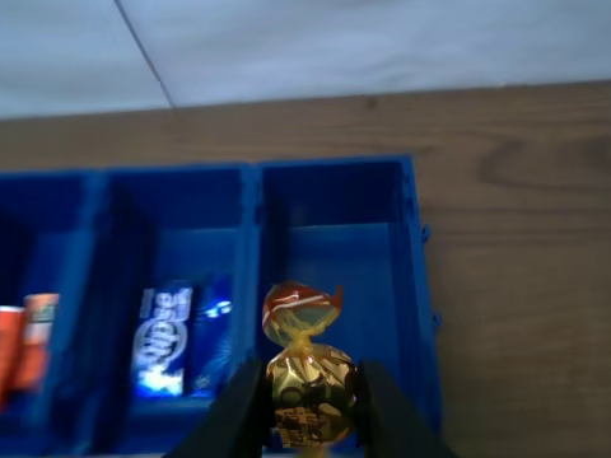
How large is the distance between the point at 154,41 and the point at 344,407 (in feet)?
1.056

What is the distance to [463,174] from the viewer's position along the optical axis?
1.120ft

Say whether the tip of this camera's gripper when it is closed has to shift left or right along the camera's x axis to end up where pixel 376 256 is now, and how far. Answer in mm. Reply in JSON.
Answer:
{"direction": "right", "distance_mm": 49}

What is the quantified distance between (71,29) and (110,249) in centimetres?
17.4

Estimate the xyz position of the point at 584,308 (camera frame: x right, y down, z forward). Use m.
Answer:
(0.198, 0.056, 0.285)

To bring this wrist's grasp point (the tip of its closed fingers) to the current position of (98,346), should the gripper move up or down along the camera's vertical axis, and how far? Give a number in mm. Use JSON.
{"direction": "down", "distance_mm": 37}

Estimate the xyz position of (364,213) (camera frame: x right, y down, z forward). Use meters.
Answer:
(0.044, -0.012, 0.308)

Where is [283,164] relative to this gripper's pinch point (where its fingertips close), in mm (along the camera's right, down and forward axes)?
(-18, -72, 164)

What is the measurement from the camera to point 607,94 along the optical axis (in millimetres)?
366

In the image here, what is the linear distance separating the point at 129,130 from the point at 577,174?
1.281ft

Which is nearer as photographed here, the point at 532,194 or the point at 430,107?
the point at 532,194

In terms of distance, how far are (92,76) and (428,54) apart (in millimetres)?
278

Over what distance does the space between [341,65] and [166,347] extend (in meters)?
0.256

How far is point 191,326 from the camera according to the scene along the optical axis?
0.276m

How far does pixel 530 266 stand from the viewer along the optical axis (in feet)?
0.990

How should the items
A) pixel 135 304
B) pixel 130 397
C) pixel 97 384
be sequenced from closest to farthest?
pixel 97 384, pixel 130 397, pixel 135 304

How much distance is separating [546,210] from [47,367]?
349 millimetres

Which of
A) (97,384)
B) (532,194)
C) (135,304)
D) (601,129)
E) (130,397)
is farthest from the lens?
(601,129)

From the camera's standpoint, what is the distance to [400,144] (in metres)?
0.360

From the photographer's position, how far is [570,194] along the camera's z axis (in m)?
0.325

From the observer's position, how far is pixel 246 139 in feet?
1.220

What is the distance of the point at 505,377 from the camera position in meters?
0.269

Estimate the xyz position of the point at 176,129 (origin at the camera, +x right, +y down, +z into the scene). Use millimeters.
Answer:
(-117, -91, 384)

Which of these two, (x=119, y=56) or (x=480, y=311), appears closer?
(x=480, y=311)

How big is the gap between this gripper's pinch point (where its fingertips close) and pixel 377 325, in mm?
196

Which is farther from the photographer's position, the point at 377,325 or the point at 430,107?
the point at 430,107

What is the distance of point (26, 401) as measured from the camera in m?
0.275
